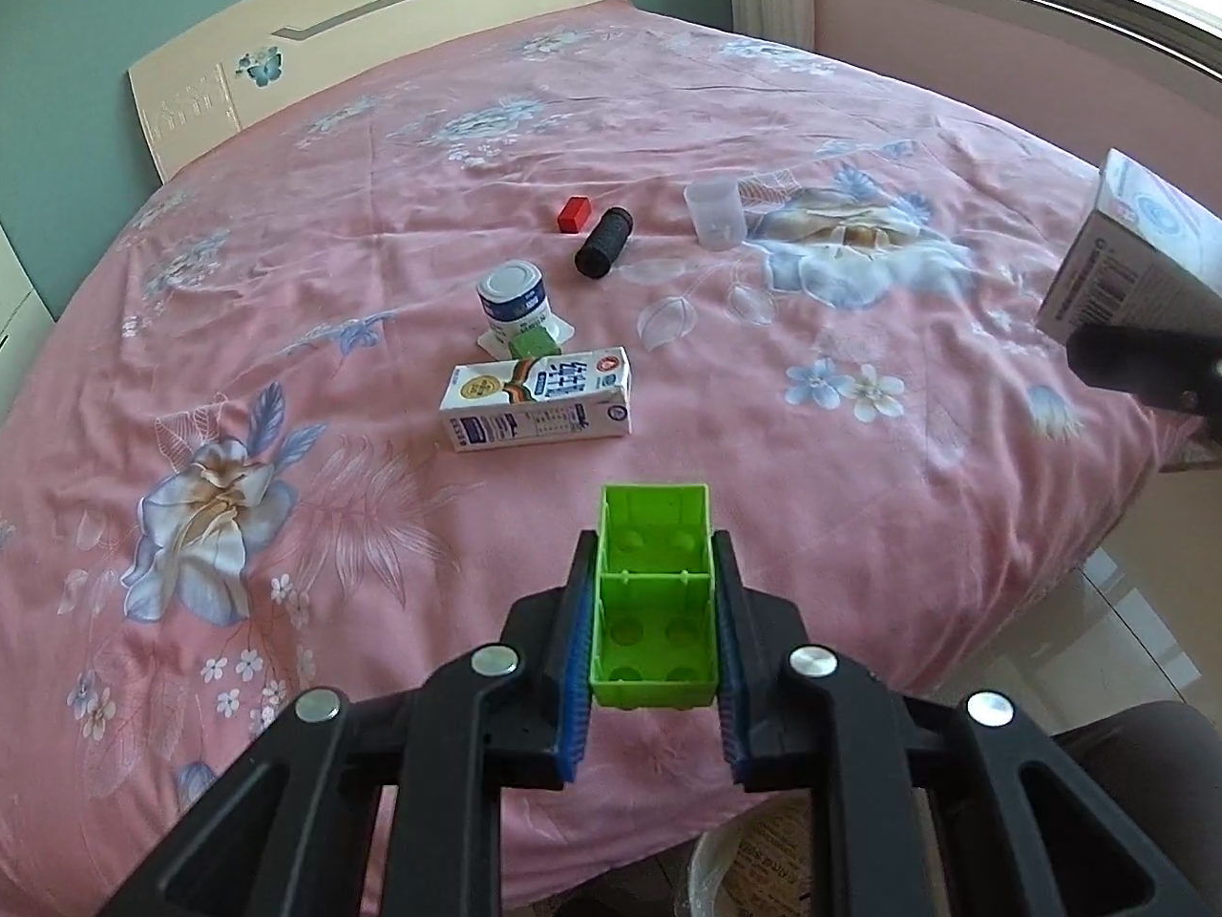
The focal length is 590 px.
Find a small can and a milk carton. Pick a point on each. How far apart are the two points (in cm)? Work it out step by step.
Small can: pixel (512, 291), depth: about 41.1 cm
Milk carton: pixel (555, 395), depth: about 35.7 cm
Difference across the image: about 8.8 cm
Depth difference = 41.1 - 35.7 = 5.4 cm
Total distance = sqrt(difference across the image^2 + depth difference^2) = sqrt(8.8^2 + 5.4^2) = 10.3 cm
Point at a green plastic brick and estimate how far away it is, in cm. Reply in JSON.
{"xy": [655, 619], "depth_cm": 10.4}
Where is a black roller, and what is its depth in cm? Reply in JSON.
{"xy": [602, 245], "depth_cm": 49.5}
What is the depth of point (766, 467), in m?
0.33
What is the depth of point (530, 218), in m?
0.61
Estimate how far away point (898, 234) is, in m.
0.50
